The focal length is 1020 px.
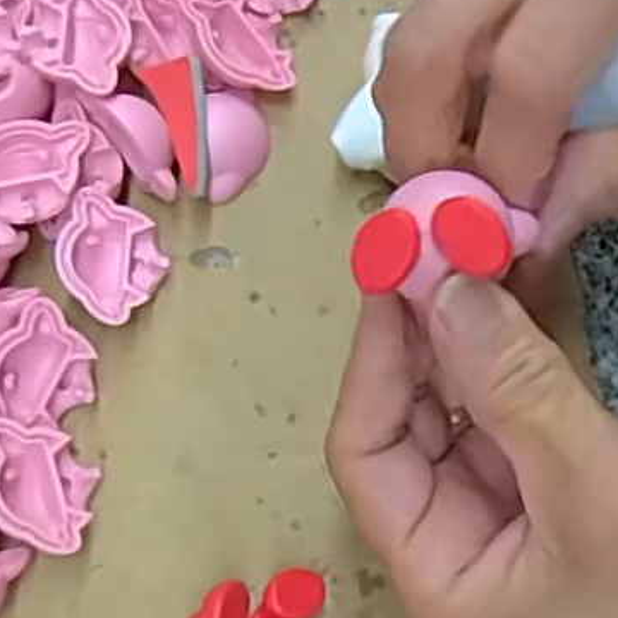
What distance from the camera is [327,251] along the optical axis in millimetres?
296

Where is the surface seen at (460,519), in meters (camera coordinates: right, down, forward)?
(0.034, 0.047, 0.224)

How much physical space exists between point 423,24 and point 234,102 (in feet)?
0.341

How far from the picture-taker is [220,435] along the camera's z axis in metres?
0.283

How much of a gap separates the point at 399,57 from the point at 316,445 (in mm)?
113

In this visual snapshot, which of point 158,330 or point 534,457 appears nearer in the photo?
point 534,457

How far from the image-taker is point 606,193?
0.736ft

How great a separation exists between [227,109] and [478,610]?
16.2 centimetres

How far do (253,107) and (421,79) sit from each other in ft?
0.331

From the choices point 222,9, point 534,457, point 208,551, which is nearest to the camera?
point 534,457

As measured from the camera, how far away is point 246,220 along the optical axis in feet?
0.990

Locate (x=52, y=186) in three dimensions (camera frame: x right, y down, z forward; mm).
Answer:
(-69, -33, 284)

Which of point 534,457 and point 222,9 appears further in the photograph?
point 222,9

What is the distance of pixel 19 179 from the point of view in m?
0.285

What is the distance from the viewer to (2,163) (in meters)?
0.289

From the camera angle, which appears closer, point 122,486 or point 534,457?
point 534,457

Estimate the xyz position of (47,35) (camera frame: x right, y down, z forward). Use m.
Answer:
(-0.072, -0.076, 0.292)

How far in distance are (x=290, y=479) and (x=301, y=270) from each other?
0.060 metres

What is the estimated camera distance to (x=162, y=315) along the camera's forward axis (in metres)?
0.294

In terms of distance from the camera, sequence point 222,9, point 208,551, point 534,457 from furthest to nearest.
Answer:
1. point 222,9
2. point 208,551
3. point 534,457

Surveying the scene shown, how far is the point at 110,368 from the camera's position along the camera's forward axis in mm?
289

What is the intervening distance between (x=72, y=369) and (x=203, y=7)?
11.0 centimetres

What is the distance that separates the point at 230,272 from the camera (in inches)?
11.68
